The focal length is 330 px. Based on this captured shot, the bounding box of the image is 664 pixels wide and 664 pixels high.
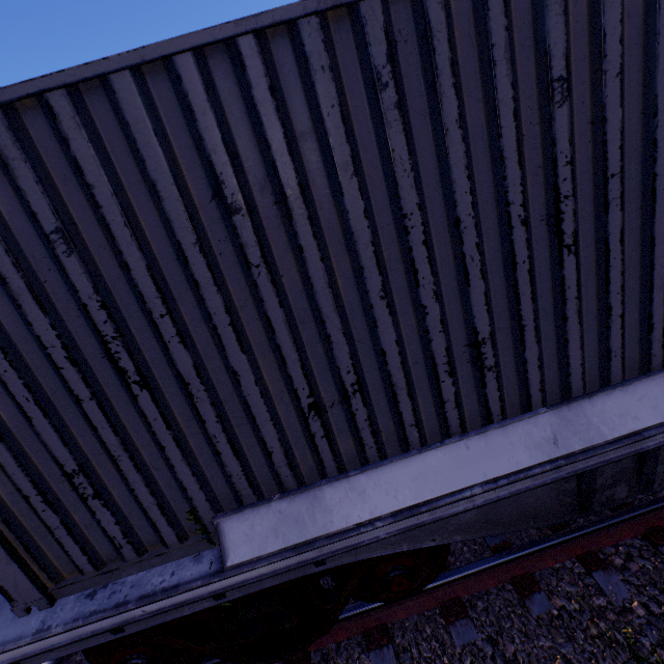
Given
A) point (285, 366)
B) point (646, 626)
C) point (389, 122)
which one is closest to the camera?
point (389, 122)

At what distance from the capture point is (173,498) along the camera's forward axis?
6.86 ft

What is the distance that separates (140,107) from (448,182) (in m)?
1.47

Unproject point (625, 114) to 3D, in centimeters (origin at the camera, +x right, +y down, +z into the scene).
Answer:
(153, -113, 173)

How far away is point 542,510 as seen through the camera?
92.5 inches

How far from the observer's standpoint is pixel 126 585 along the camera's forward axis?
2.12m

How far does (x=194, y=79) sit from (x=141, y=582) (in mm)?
2837

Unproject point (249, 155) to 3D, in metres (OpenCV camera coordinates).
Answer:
(-0.39, -0.84, 1.58)

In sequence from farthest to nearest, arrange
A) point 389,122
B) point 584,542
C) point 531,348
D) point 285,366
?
point 584,542 > point 531,348 > point 285,366 > point 389,122

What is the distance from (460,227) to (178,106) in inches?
58.0

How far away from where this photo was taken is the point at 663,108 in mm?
1715

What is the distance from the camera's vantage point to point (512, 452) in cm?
209

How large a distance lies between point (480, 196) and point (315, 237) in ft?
2.98

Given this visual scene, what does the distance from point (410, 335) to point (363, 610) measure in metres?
2.45

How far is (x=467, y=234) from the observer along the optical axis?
1787 mm

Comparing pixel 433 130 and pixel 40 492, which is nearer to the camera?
pixel 433 130

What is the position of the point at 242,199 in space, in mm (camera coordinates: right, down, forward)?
(-435, -640, 1607)

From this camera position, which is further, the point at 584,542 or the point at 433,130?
the point at 584,542

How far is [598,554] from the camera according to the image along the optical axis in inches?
110

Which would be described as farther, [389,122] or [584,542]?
[584,542]

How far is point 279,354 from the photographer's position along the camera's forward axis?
1.86 meters

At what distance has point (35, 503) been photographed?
76.9 inches

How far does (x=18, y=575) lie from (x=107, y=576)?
0.48 metres
